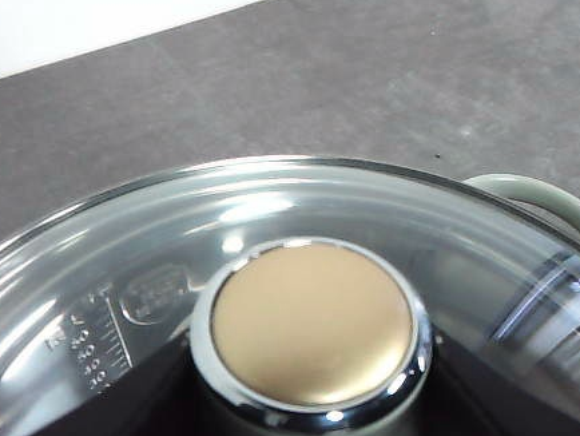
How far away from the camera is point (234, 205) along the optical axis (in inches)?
7.53

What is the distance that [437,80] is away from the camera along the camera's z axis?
52.6cm

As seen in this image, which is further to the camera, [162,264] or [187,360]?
[162,264]

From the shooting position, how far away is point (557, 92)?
19.98 inches

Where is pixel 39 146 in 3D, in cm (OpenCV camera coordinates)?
(-19.3, -5.5, 47.6)

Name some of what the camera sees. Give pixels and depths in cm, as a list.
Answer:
- knob [313,325]: 9.9 cm

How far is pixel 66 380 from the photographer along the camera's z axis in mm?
165

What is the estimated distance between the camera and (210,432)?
0.340 feet

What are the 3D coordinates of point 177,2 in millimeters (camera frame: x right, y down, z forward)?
(-110, -211, 600)

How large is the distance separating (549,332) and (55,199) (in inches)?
14.16

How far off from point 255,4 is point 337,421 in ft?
1.980

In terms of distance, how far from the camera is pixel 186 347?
11.6 centimetres

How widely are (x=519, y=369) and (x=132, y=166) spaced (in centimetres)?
35.1

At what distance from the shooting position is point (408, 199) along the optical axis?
0.187m

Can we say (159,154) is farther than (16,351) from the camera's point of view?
Yes

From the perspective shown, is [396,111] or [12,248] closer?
[12,248]

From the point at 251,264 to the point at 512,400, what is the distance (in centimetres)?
4.9

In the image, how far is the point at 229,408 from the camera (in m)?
0.091
